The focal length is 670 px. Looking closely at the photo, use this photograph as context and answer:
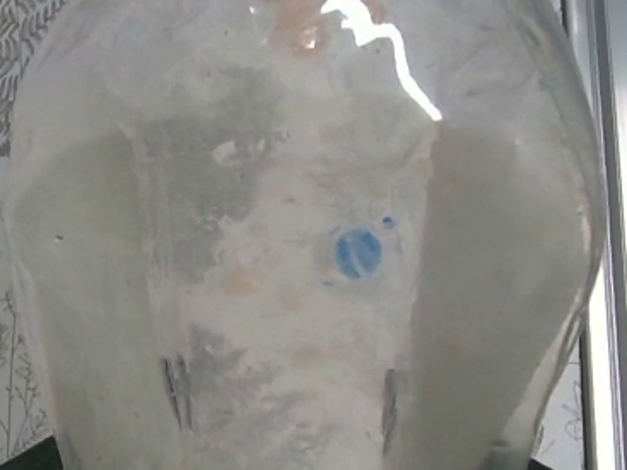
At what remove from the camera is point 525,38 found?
0.371m

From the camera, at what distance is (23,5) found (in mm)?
400

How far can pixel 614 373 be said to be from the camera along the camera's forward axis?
1.028ft

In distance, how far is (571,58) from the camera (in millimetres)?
363

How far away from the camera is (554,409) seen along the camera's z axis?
1.022 feet

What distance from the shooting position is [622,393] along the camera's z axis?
31.1 cm

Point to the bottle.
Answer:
(299, 313)

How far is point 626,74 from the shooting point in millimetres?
352
